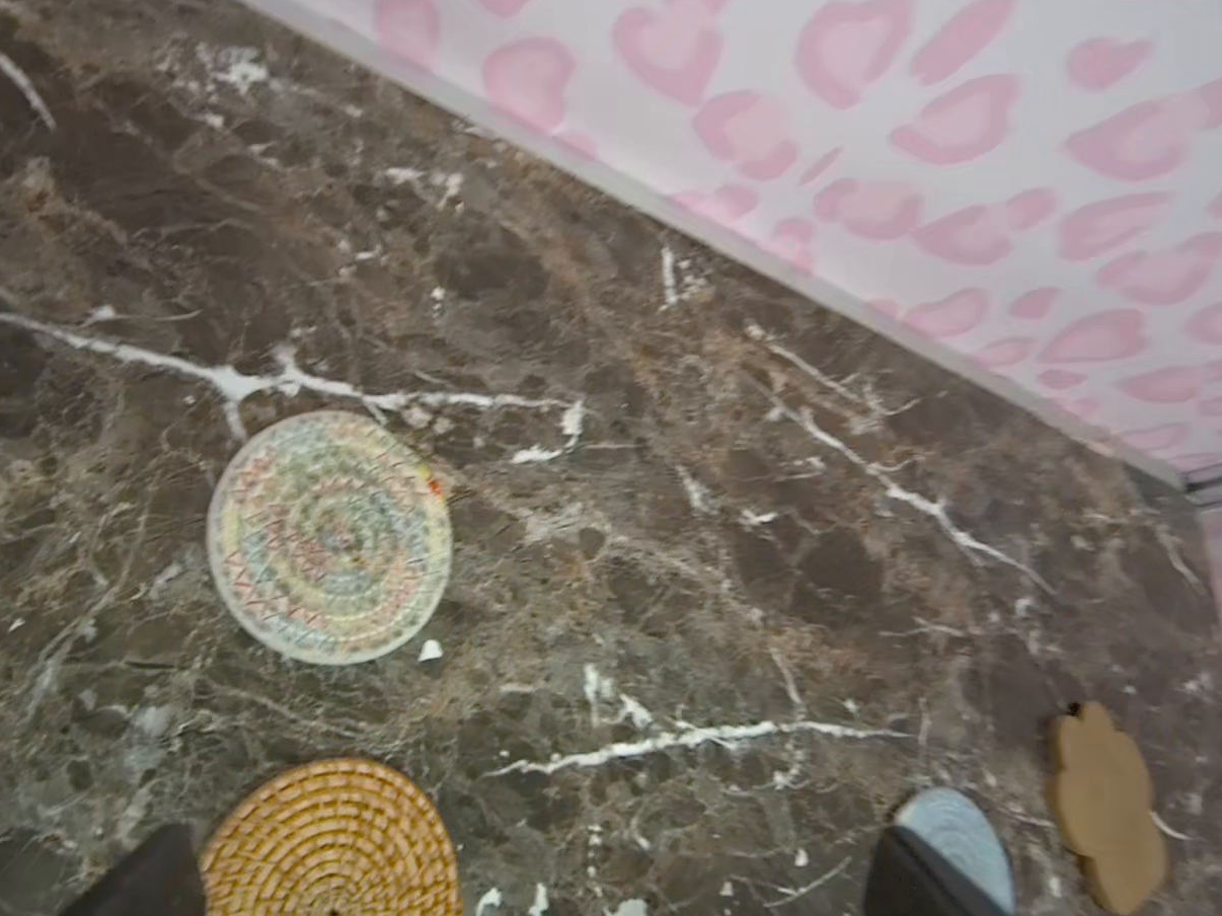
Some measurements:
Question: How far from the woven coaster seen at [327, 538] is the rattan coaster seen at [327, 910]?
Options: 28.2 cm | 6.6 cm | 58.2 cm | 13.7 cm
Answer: 13.7 cm

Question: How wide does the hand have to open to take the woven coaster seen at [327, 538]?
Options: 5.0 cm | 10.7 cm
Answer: 10.7 cm

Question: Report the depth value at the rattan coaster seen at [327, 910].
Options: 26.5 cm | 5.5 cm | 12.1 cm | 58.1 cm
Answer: 26.5 cm

